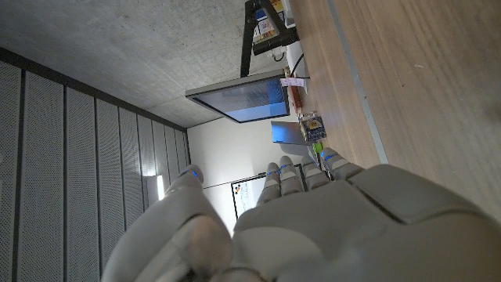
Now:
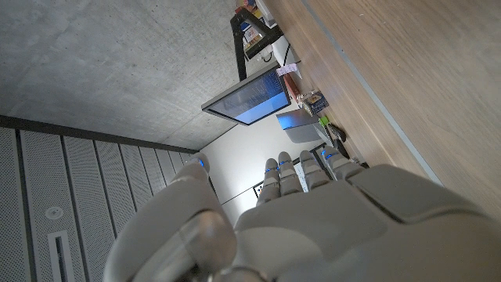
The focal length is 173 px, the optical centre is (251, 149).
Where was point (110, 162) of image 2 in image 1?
[79, 116]
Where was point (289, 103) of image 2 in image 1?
[287, 114]
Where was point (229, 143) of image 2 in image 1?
[219, 131]
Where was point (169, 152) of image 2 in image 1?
[152, 122]
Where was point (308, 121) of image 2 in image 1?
[302, 141]
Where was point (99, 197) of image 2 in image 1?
[54, 151]
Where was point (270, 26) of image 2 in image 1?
[287, 25]
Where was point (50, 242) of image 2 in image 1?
out of view
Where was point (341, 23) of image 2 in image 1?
[378, 60]
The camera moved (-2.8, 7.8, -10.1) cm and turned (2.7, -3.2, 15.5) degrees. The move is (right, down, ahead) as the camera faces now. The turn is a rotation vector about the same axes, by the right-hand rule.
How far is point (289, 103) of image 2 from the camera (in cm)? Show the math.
Match in image 1: (287, 114)
Lens distortion: small
Corrected for the turn = (287, 114) rotated by (-2.7, 3.2, -15.5) degrees = (287, 112)
Shift in y = 112 − 103 = 9 px, too small to triangulate
Estimated depth ≈ 125.8 cm
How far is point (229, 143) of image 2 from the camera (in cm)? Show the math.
Match in image 1: (219, 131)
Lens distortion: small
Corrected for the turn = (219, 131) rotated by (-2.7, 3.2, -15.5) degrees = (226, 147)
Shift in y = 147 − 143 = 4 px, too small to triangulate
Estimated depth ≈ 274.3 cm
